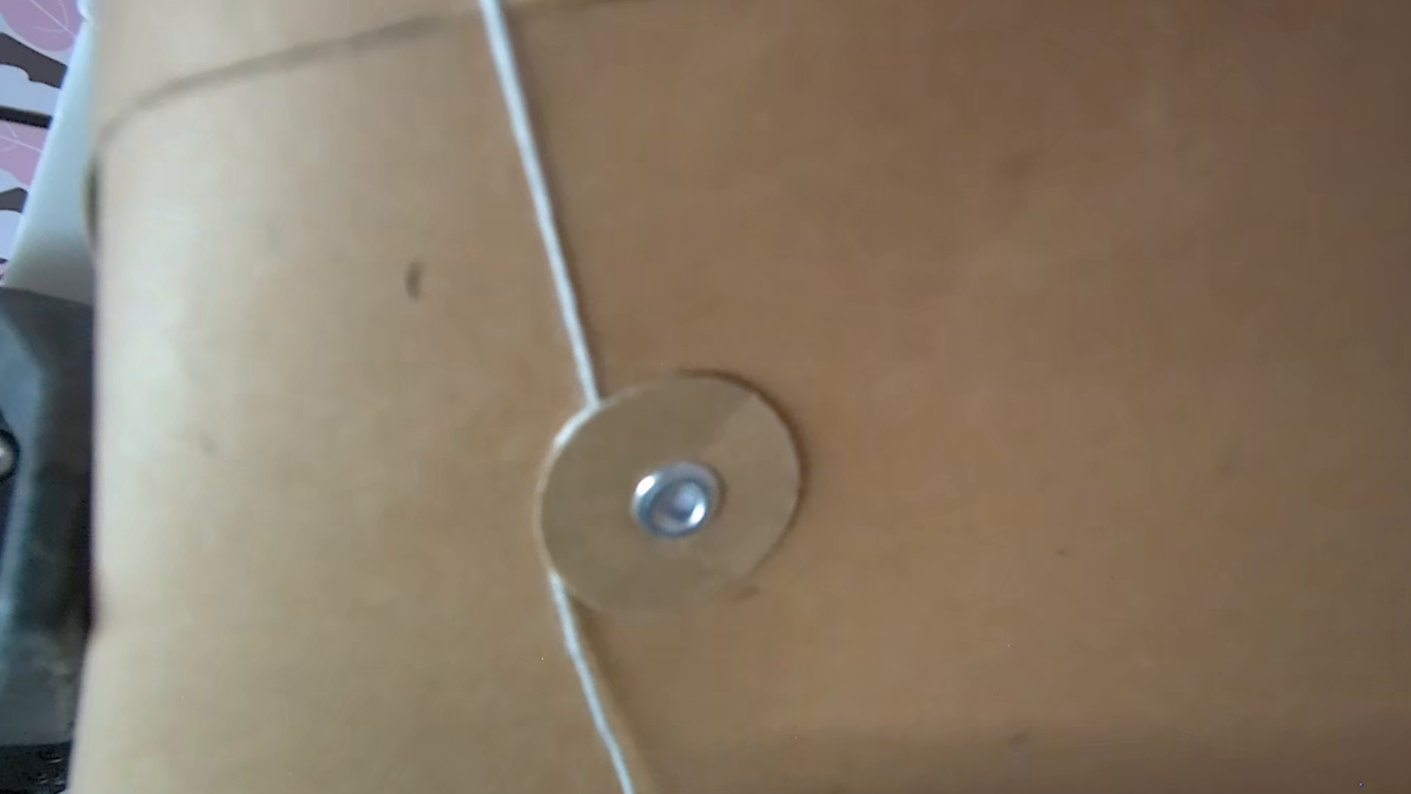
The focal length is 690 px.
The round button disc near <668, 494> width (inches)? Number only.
1.1
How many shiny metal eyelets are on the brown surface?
Just one
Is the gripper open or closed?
Can't tell from this view
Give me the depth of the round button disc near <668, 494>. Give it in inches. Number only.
2.8
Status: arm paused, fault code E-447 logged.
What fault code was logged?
The fault code logged was E-447.
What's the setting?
It's a close-up of a brown, paper-like surface, with a bit of pink, white and dark pattern at the top left.
